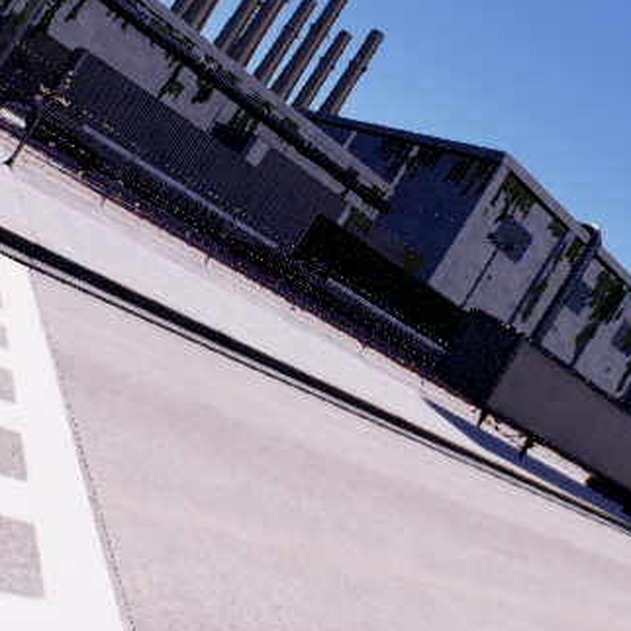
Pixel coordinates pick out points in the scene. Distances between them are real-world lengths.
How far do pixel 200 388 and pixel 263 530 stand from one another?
3088 mm

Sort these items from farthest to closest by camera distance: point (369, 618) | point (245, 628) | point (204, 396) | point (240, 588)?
point (204, 396) > point (369, 618) > point (240, 588) > point (245, 628)

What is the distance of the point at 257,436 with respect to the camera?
8.37 m

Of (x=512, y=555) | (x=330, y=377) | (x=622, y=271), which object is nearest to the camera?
(x=512, y=555)

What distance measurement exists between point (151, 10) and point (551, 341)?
4100 cm

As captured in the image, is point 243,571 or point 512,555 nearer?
point 243,571

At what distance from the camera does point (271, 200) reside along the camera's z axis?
28010 mm

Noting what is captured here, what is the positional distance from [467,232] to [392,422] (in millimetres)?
31965

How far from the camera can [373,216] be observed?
52388 mm

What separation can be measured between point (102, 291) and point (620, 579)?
12.7 metres

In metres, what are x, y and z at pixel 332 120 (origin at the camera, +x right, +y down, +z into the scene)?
(1.72, -20.16, 62.03)

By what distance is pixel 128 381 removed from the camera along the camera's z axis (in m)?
7.31

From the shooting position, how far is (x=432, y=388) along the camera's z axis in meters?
29.9

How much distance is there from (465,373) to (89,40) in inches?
1234

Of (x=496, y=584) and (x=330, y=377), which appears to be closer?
(x=496, y=584)

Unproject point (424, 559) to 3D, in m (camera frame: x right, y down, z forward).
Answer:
(1.29, 2.83, 7.96)

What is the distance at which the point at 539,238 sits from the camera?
49.1m

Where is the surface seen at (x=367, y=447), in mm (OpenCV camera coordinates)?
(920, 2256, 11572)

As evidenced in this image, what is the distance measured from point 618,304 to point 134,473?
189 feet

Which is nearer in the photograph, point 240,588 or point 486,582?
point 240,588

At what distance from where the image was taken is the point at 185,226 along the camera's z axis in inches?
1140

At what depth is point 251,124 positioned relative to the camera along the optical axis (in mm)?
44309

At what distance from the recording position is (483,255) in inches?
1845
